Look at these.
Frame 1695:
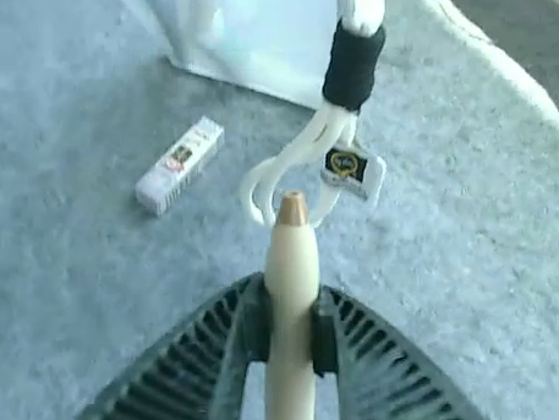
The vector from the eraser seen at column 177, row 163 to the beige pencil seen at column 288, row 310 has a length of 18.2 centimetres.
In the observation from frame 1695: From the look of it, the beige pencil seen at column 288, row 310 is 12.2 centimetres from the camera.
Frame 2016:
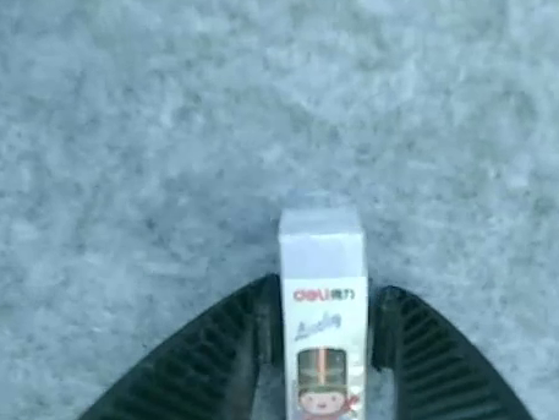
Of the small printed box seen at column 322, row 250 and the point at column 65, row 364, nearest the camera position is the small printed box seen at column 322, row 250.
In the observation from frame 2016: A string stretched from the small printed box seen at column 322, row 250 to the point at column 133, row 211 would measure 4.1 centimetres.
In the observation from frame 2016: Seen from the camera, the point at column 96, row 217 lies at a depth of 11.5 centimetres.
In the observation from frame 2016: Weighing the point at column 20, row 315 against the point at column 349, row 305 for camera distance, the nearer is the point at column 349, row 305.
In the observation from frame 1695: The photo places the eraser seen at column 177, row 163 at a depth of 29.0 centimetres.
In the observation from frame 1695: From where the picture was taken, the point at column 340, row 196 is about 30.6 centimetres away.
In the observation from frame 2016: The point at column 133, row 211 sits 11.3 centimetres from the camera.
